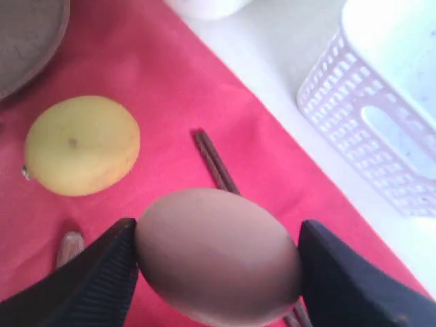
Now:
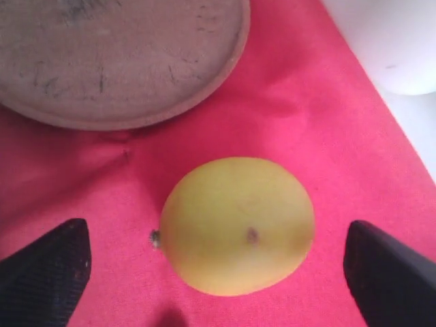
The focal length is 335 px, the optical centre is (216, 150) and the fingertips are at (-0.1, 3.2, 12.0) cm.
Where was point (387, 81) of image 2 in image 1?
[192, 11]
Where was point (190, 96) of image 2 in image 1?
[33, 66]
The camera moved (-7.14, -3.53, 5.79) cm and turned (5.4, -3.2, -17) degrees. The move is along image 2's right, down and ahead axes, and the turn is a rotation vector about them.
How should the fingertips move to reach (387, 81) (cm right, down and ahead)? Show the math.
In image 1: (192, 11)
Lens distortion: small
With the camera's turn undone = (192, 11) rotated by (-5.4, 3.2, 17) degrees = (247, 48)
Disparity in x = 247 - 387 = -140 px
Pixels from centre = 247 - 216 = 31 px
Depth = (focal length * move right - pixels from centre * move ahead) / disparity = (335 * (-7.14) - 31 * 5.79) / (-140) = (-2391.9 - 179.49) / (-140) = -2571.39 / (-140) = 18.4 cm
Right of the camera = (x - centre x) * depth / focal length = (387 - 216) * 18.4 / 335 = 9.4 cm
Down from the camera = (y - centre y) * depth / focal length = (81 - 150) * 18.4 / 335 = -3.8 cm
From the fingertips = (right, down, depth) - fingertips = (9.4, -3.8, 18.4) - (-0.1, 3.2, 12.0) = (9.5, -7.0, 6.4) cm
Between the fingers? no
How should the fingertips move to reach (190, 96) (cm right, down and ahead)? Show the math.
In image 1: (33, 66)
Lens distortion: small
With the camera's turn undone = (33, 66) rotated by (-5.4, 3.2, 17) degrees = (87, 56)
Disparity in x = 87 - 190 = -103 px
Pixels from centre = 87 - 216 = -129 px
Depth = (focal length * move right - pixels from centre * move ahead) / disparity = (335 * (-7.14) - (-129) * 5.79) / (-103) = (-2391.9 - (-746.91)) / (-103) = -1644.99 / (-103) = 16.0 cm
Right of the camera = (x - centre x) * depth / focal length = (190 - 216) * 16.0 / 335 = -1.2 cm
Down from the camera = (y - centre y) * depth / focal length = (96 - 150) * 16.0 / 335 = -2.6 cm
From the fingertips = (right, down, depth) - fingertips = (-1.2, -2.6, 16.0) - (-0.1, 3.2, 12.0) = (-1.1, -5.8, 4.0) cm
Between the fingers? no
